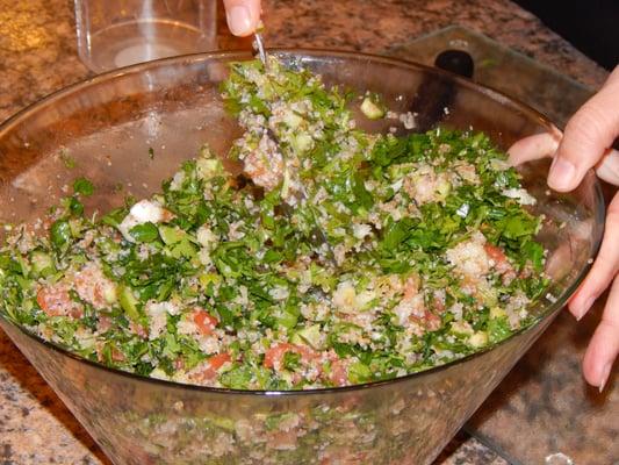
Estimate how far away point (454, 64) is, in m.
0.69
